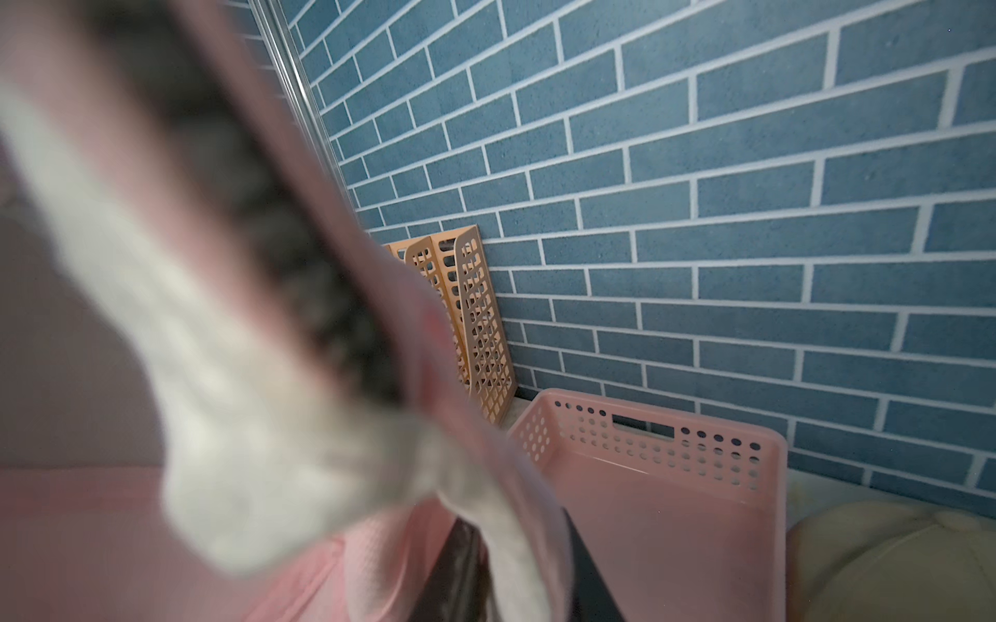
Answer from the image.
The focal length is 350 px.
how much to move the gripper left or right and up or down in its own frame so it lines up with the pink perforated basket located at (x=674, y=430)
right by 18.6 cm / down by 18.4 cm
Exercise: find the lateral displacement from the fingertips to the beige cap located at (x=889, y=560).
right by 23.1 cm
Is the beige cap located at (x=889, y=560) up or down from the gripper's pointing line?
down
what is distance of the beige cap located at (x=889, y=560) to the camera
20.9 cm
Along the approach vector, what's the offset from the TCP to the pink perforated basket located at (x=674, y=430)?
23.5 cm
